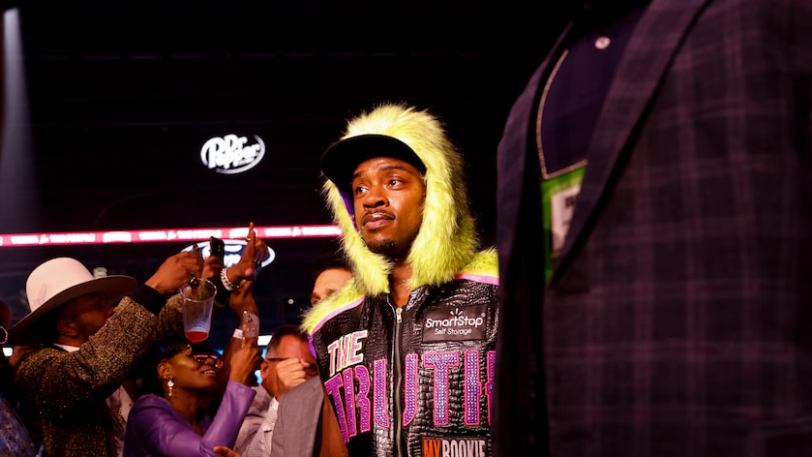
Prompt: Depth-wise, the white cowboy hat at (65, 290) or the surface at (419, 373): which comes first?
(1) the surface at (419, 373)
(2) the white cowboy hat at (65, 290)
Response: 1

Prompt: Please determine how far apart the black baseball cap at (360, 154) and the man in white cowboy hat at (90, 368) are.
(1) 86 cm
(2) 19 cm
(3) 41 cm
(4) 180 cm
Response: 1

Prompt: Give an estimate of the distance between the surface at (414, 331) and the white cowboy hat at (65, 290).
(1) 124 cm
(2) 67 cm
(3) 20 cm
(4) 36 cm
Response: 1

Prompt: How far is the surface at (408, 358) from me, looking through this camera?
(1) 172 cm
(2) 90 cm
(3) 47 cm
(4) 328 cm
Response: 1

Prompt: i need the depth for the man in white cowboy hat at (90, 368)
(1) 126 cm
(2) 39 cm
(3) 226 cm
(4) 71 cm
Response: 3

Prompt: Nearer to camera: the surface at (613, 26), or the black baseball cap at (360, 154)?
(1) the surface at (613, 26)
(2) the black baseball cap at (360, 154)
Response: 1

